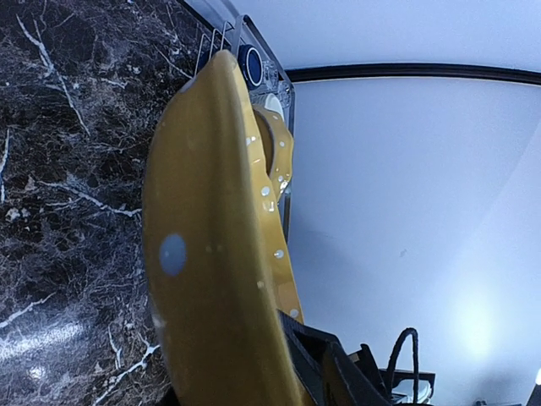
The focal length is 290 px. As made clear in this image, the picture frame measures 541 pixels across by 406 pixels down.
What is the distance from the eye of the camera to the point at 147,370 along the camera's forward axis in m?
0.381

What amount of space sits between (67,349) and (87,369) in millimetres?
44

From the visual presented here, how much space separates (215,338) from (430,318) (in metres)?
0.817

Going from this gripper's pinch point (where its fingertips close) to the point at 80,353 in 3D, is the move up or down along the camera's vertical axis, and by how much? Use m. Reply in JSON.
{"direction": "down", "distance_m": 0.129}

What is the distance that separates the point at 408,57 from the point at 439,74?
0.109m

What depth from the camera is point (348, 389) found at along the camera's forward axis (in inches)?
2.48

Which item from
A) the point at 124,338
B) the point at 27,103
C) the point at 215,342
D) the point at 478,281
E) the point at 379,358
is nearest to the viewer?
the point at 215,342

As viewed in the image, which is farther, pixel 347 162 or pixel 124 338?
pixel 347 162

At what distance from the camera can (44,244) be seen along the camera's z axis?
0.805ft

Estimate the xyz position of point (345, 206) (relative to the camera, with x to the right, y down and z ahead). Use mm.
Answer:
(222, 8, 766)

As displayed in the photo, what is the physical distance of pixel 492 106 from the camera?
0.599 metres

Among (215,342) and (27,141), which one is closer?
(215,342)

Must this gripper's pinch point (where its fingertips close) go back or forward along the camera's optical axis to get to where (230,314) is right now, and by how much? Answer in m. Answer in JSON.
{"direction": "back", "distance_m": 0.027}

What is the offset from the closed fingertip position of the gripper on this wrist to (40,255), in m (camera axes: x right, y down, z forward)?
(-0.237, 0.001, 0.147)

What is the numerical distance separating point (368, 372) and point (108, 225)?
0.329 metres

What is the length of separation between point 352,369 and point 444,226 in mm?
741

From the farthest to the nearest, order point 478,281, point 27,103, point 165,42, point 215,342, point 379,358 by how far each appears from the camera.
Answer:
point 379,358 > point 478,281 > point 165,42 > point 27,103 > point 215,342

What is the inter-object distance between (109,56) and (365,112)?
65.2 centimetres

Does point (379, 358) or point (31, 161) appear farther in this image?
point (379, 358)

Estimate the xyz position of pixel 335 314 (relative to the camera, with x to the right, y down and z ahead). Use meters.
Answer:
(0.205, 0.315, 0.772)

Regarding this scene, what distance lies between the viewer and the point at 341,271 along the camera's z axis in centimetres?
76.8

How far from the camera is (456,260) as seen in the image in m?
0.646

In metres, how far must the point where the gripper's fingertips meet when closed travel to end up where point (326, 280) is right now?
0.731

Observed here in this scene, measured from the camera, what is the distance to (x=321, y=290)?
789mm

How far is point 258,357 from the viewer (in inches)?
2.43

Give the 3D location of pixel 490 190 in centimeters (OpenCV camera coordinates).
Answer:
(60.6, -3.5, 60.9)

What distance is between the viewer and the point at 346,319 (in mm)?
760
